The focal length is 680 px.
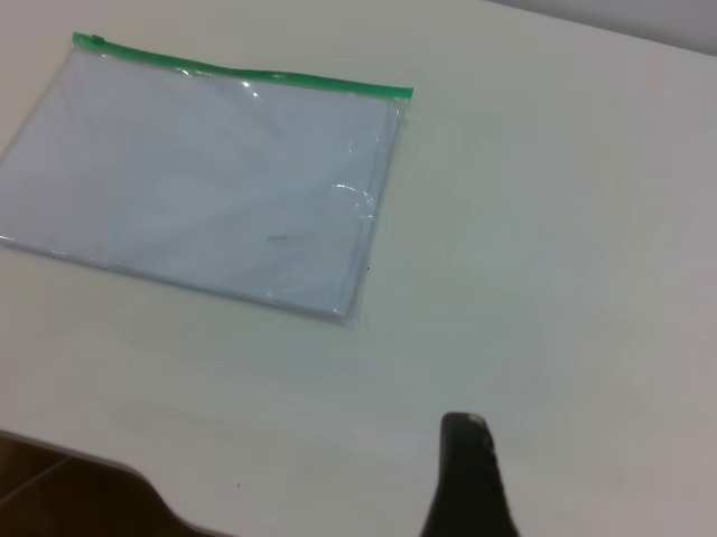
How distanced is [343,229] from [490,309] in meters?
0.129

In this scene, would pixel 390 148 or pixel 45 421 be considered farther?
pixel 390 148

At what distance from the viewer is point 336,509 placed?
423 mm

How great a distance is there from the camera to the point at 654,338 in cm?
50.2

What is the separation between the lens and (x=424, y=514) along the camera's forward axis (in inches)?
16.75

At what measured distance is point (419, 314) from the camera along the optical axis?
499mm

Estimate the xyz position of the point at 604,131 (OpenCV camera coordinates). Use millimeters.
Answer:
(224, -127, 610)

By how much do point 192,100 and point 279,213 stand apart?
0.475ft

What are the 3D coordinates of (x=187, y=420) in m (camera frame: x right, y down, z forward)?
(-0.107, 0.095, 0.447)

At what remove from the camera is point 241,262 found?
1.688 feet

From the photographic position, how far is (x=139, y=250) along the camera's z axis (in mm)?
514

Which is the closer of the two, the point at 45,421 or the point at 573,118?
the point at 45,421

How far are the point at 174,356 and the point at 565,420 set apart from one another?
0.270 m

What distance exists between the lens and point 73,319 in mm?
481

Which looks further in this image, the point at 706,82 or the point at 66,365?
the point at 706,82

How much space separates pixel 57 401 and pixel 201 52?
1.131ft

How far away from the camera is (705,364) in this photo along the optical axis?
1.622 ft

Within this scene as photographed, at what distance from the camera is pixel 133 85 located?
60.3 cm

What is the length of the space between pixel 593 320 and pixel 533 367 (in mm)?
64

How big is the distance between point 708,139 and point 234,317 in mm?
448

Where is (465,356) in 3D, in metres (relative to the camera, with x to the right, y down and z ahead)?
(0.080, 0.058, 0.484)
